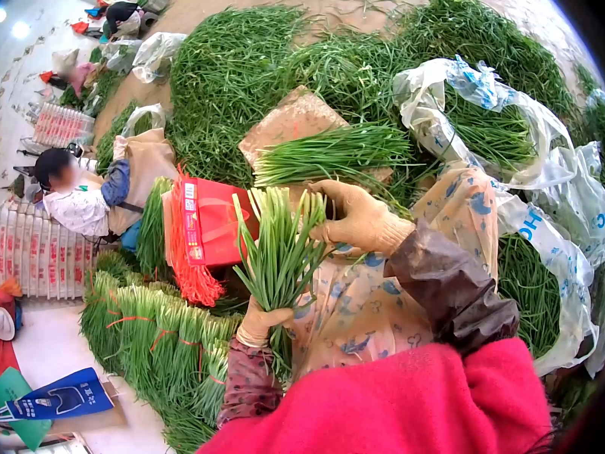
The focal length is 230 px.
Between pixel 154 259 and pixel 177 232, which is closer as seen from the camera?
pixel 177 232

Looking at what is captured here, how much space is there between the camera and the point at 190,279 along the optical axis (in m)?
0.625

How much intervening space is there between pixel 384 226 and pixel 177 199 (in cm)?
65.8

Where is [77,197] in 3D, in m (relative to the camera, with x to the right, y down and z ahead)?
(-1.006, -0.139, 0.664)

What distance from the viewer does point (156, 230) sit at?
2.797 ft

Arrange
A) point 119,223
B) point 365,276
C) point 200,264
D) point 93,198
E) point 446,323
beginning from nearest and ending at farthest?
point 446,323 < point 365,276 < point 200,264 < point 93,198 < point 119,223

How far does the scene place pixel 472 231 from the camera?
33.7 cm

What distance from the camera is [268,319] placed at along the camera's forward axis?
0.350m

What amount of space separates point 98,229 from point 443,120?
1.518 metres

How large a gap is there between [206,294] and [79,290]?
1639 mm

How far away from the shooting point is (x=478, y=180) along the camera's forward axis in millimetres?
344

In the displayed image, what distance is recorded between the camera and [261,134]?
0.733 metres

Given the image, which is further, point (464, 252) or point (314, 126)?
point (314, 126)

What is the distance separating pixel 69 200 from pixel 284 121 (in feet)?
3.316

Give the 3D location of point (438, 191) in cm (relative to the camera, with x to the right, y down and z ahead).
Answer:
(30.7, -8.0, 45.4)

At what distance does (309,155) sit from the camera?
627mm

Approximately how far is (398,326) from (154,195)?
946mm

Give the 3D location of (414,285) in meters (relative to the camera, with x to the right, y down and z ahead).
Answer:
(0.147, 0.075, 0.269)

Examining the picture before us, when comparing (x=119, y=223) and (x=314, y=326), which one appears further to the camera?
(x=119, y=223)

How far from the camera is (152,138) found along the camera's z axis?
1094mm

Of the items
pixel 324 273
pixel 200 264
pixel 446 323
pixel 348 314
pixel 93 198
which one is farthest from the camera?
pixel 93 198

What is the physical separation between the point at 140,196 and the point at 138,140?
39.1 centimetres

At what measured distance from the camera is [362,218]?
0.265 metres
